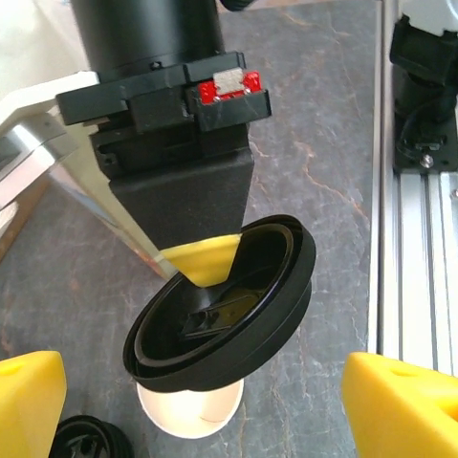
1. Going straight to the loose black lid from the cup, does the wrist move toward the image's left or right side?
left
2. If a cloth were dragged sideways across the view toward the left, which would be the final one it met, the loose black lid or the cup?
the loose black lid
